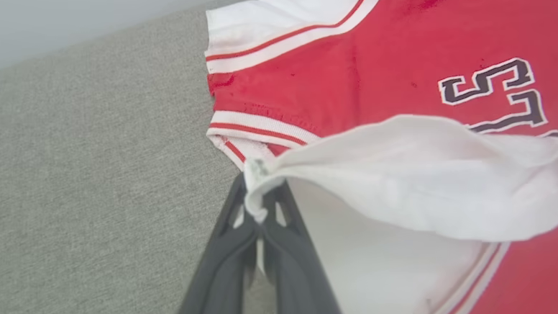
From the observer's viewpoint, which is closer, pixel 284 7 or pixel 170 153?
pixel 170 153

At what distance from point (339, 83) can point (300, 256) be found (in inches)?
7.74

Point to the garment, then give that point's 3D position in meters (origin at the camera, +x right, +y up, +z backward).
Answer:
[462, 14], at (0.155, 0.120, -0.294)

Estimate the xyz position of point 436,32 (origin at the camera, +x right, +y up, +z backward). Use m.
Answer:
(0.126, 0.100, -0.282)

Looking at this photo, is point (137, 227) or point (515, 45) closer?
point (137, 227)

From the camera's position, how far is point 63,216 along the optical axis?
0.720ft

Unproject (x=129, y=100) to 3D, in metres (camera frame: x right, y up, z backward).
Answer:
(-0.119, 0.045, -0.279)

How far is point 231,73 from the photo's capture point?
265 millimetres

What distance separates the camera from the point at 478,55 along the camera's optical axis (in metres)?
0.265

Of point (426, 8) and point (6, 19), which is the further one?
point (6, 19)

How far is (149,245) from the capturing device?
0.667 feet

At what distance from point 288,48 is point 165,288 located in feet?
0.616

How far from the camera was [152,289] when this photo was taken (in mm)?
189

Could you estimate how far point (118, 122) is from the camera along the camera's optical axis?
0.869ft

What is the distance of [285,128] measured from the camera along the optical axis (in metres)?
0.228

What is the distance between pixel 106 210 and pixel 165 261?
2.19 inches

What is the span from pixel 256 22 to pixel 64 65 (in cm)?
19.1

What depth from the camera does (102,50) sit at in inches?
13.16
